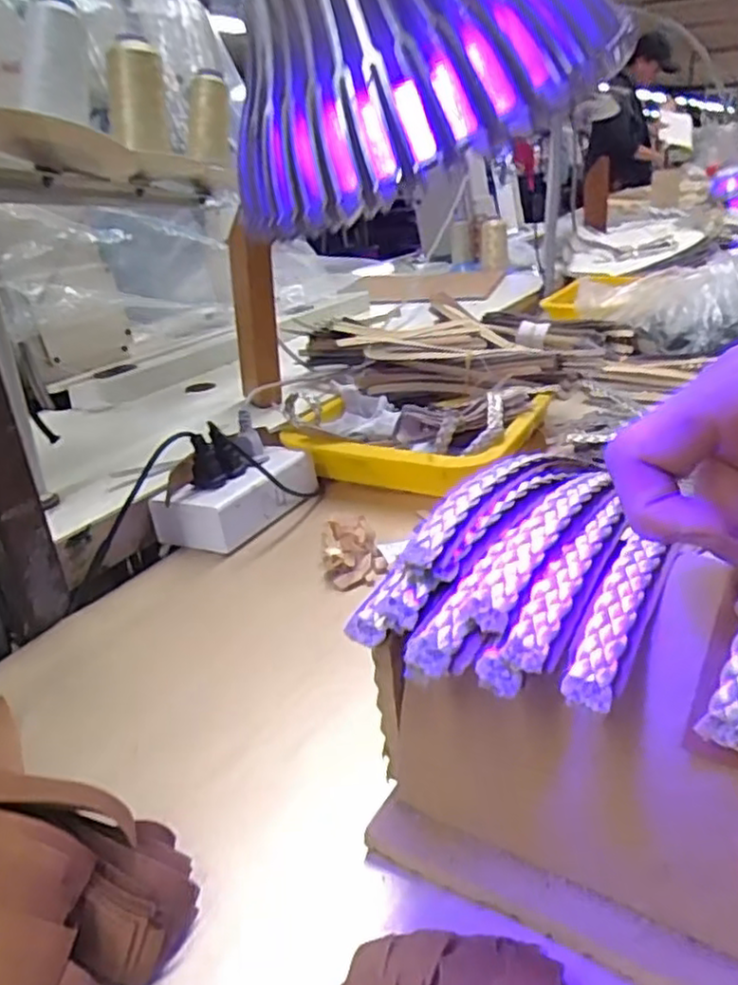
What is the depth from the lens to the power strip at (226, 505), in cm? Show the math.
Edge pixels: (157, 540), (316, 471)
Actual size across the view ≈ 13.6 cm
Apparent size = √((316 − 157)² + (540 − 471)²) = 173 px
Focal length ≈ 690 px
Distance from the camera = focal length × actual size / apparent size = 690 × 13.6 / 173 = 54.2 cm
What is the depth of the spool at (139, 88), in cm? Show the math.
Edge pixels: (129, 38), (142, 151)
Actual size across the view ≈ 10.6 cm
Apparent size = √((142 − 129)² + (151 − 38)²) = 114 px
Distance from the camera = focal length × actual size / apparent size = 690 × 10.6 / 114 = 64.2 cm
